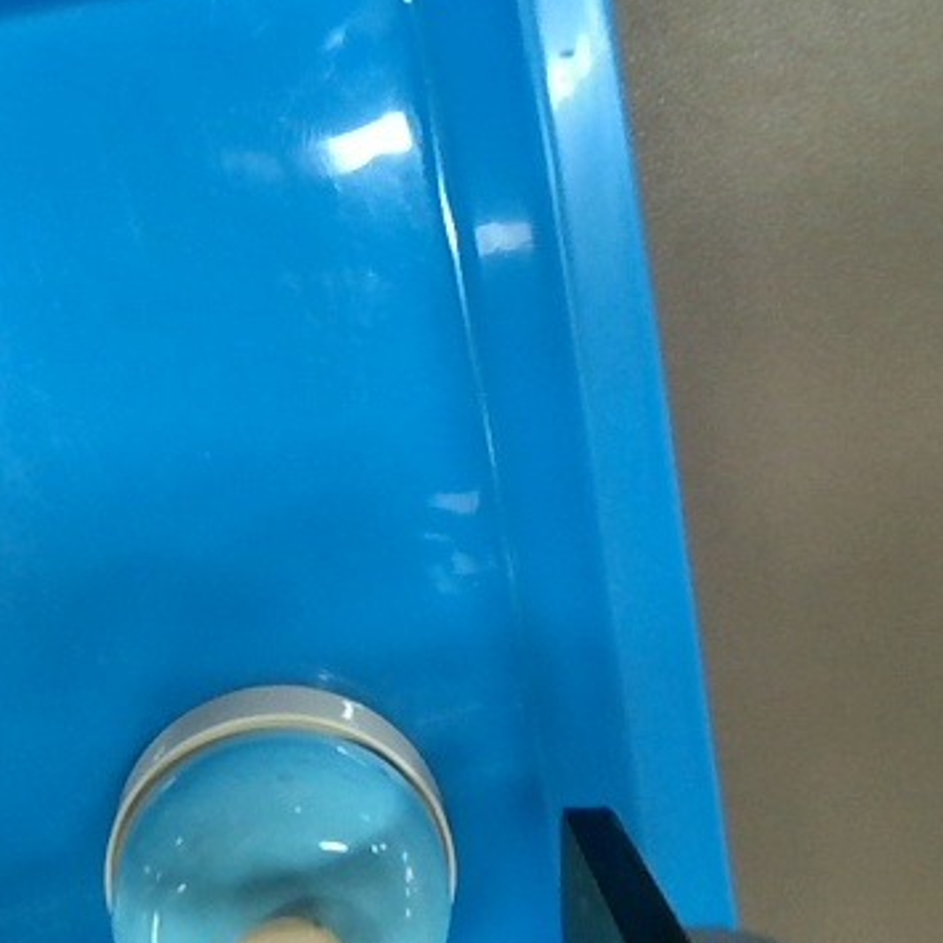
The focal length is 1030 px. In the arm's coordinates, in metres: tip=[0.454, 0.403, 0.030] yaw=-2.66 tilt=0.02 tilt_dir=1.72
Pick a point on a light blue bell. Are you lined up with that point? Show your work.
Light blue bell: at (280, 904)
Where the gripper would land: (258, 822)
Gap right in the image ≈ 0.003 m
Gap up in the image ≈ -0.011 m
Image right, in the arm's axes = (cos(yaw), sin(yaw)) = (cos(-2.66), sin(-2.66)) = (-0.886, -0.463)
Image up, in the arm's axes = (-sin(yaw), cos(yaw)) = (0.463, -0.886)
Move = gap right · image right + gap up · image up = 0.003 · (-0.886, -0.463) + (-0.011) · (0.463, -0.886) = (-0.008, 0.008) m
Target = tip + move = (0.454, 0.403) + (-0.008, 0.008) = (0.446, 0.411) m
Distance to move = √((-0.008)² + 0.008²) = 0.011 m
Lined up (within 0.02 m)? 0.011 < 0.02, so yes
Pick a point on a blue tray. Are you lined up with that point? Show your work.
Blue tray: at (1, 426)
Where the gripper would land: (258, 822)
Gap right in the image ≈ -0.047 m
Gap up in the image ≈ 0.063 m
Image right, in the arm's axes = (cos(yaw), sin(yaw)) = (cos(-2.66), sin(-2.66)) = (-0.886, -0.463)
Image up, in the arm's axes = (-sin(yaw), cos(yaw)) = (0.463, -0.886)
Move = gap right · image right + gap up · image up = -0.047 · (-0.886, -0.463) + 0.063 · (0.463, -0.886) = (0.071, -0.034) m
Target = tip + move = (0.454, 0.403) + (0.071, -0.034) = (0.525, 0.369) m
Distance to move = √(0.071² + (-0.034)²) = 0.079 m
Lined up (within 0.02 m)? 0.079 ≥ 0.02, so no
